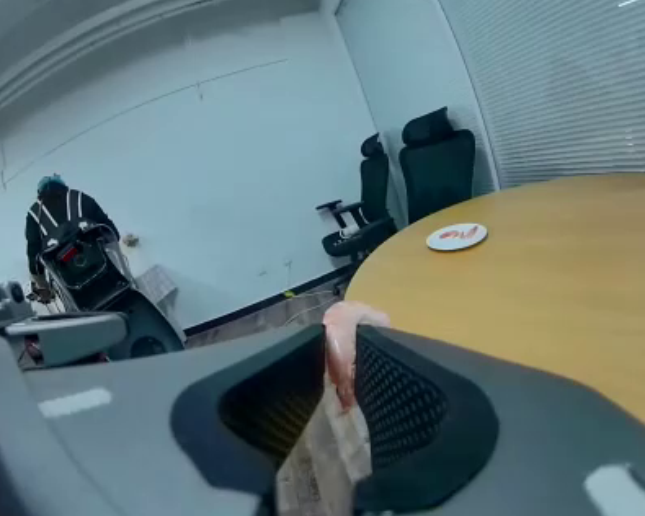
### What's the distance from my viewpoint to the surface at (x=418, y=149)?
1259 mm

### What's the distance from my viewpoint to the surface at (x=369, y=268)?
616 mm

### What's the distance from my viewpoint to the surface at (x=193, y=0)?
1152 mm

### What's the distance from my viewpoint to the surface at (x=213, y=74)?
1696 mm

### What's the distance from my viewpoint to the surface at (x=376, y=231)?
1376 mm

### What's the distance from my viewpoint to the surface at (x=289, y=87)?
1843 mm

